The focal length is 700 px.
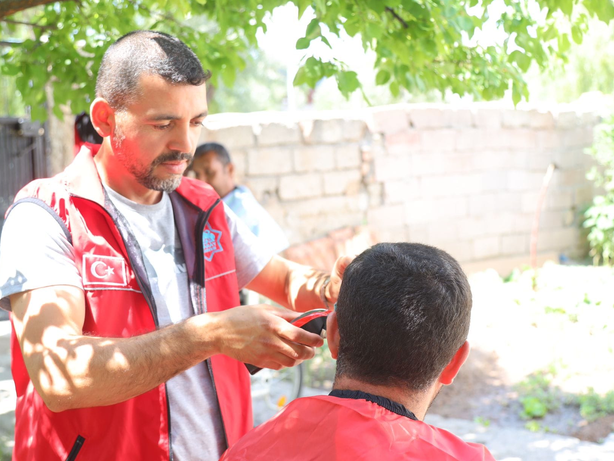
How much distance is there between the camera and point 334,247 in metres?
6.35

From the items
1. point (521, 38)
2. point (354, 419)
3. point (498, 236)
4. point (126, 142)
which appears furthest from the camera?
point (498, 236)

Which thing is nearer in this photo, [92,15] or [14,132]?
[92,15]

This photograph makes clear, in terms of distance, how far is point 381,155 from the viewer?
7143mm

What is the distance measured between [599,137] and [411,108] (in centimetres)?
277

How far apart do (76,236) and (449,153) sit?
6480 mm

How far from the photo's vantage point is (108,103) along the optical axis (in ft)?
5.87

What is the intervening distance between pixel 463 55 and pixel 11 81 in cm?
710

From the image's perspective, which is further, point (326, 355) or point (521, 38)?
point (326, 355)

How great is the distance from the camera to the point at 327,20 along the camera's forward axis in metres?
2.46

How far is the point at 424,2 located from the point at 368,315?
144 cm

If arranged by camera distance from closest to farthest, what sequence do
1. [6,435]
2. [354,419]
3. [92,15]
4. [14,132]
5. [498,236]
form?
[354,419] → [92,15] → [6,435] → [14,132] → [498,236]

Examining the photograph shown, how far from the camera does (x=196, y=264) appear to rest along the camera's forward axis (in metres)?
1.85

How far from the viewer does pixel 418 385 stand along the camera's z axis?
149 centimetres

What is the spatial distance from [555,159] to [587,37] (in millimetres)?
10552

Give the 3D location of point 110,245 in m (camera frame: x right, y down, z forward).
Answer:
(-0.47, 0.04, 1.69)

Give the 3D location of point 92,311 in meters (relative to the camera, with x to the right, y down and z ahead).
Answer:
(-0.50, 0.19, 1.63)

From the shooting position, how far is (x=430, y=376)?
149 cm

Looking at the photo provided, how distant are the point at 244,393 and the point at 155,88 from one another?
84 centimetres

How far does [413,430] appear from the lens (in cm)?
142

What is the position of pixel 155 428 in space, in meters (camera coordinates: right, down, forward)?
(-0.36, 0.47, 1.67)

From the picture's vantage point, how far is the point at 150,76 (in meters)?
1.73

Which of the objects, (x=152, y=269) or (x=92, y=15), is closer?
(x=152, y=269)
